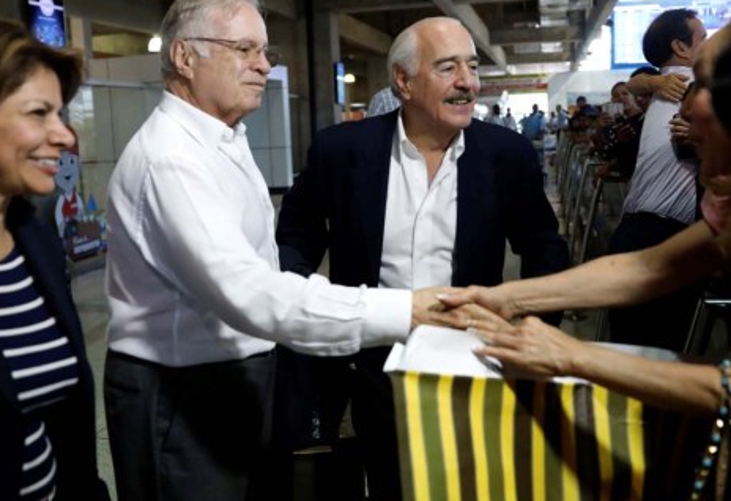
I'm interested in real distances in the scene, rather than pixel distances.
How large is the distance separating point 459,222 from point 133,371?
0.98 metres

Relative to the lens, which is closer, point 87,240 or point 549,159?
point 87,240

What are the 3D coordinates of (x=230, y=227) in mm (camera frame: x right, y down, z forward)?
(-269, -46, 1416)

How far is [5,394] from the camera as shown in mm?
1113

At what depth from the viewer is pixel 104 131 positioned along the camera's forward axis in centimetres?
751

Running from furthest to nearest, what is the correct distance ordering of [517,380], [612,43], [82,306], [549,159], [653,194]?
[549,159] → [612,43] → [82,306] → [653,194] → [517,380]

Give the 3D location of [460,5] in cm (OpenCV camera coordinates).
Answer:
(165, -425, 1228)

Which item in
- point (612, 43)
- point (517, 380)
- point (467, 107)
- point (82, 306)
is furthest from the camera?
point (612, 43)

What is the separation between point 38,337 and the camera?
49.7 inches

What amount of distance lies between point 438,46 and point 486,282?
2.37 feet

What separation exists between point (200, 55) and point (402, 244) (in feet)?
2.60

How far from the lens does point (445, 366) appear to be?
1218mm

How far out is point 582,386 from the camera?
119 centimetres

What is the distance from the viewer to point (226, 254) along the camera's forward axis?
1378 mm

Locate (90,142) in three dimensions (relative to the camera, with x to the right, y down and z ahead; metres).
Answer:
(-2.84, -1.12, 7.25)

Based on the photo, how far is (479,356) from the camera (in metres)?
1.28

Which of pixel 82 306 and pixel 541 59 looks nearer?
pixel 82 306

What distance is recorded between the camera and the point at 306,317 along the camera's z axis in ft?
4.50

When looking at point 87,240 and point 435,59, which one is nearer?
point 435,59

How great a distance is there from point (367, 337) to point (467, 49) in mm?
1120

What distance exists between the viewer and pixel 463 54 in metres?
2.15

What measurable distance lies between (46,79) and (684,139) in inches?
96.6

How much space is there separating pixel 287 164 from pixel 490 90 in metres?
25.2
